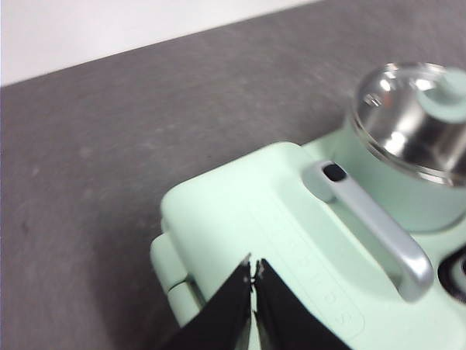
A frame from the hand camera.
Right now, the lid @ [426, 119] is 269 mm from the gripper tips.
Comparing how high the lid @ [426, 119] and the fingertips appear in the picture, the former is higher.
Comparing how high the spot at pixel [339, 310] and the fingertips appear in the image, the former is lower.
